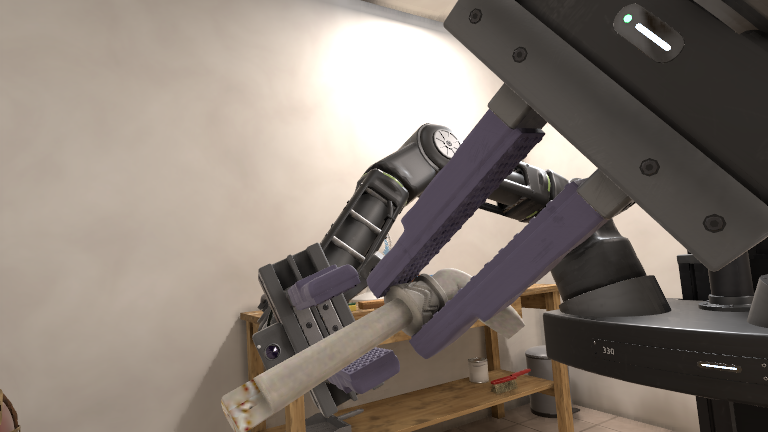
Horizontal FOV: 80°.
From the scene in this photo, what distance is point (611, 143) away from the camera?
0.423 ft

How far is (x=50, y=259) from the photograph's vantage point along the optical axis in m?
1.76

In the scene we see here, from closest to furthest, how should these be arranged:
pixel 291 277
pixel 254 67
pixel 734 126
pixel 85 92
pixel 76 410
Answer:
pixel 734 126
pixel 291 277
pixel 76 410
pixel 85 92
pixel 254 67

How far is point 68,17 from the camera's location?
188.9cm

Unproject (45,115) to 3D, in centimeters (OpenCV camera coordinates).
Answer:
(-133.5, -39.6, 180.9)

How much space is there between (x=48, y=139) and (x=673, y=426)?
126.66 inches

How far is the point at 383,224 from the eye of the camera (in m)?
0.60

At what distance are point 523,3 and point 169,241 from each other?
82.52 inches

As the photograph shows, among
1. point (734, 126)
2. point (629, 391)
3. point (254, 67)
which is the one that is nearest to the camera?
point (734, 126)

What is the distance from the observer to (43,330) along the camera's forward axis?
1.73 m

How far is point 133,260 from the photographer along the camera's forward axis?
190.8 centimetres

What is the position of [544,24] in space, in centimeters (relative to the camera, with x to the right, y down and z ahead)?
(4.8, -5.7, 13.7)

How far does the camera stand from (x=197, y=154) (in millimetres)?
2091

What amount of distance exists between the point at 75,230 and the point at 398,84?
1806mm

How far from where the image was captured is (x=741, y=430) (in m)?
0.76

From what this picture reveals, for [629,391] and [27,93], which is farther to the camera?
[629,391]

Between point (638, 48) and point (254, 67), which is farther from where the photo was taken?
point (254, 67)

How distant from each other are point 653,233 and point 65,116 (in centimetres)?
285.0

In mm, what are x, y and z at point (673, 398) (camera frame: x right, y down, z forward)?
(1513, 954, 2397)

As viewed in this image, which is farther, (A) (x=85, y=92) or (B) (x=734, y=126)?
(A) (x=85, y=92)

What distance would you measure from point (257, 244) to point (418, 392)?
3.755 feet

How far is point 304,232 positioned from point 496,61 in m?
2.22

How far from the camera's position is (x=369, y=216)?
1.833ft
